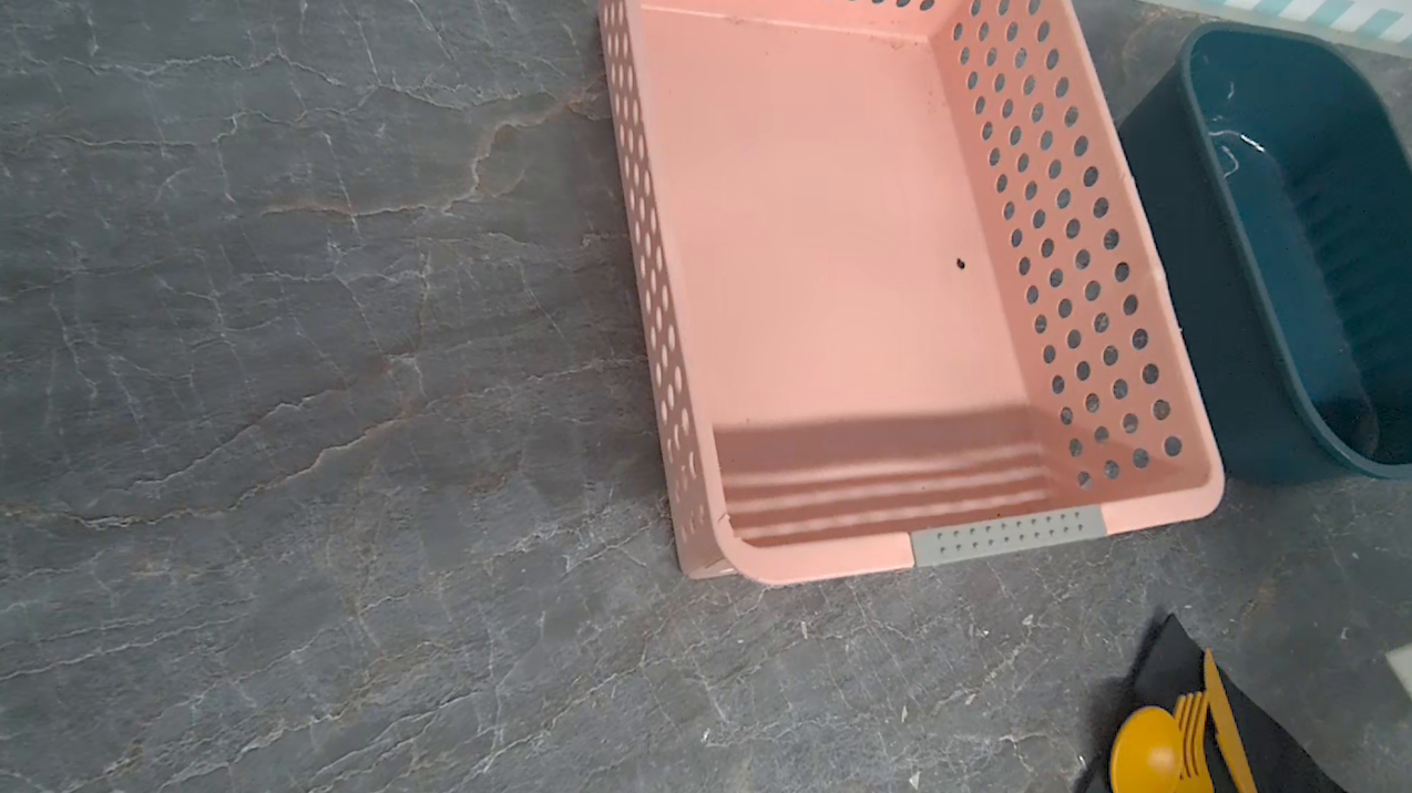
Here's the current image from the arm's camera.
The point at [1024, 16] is sixty-four millimetres above the work surface.
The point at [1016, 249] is twenty-two millimetres above the work surface.
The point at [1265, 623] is zero millimetres above the work surface.
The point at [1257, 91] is thirty-eight millimetres above the work surface.
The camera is two hundred ninety millimetres above the work surface.
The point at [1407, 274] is forty-eight millimetres above the work surface.
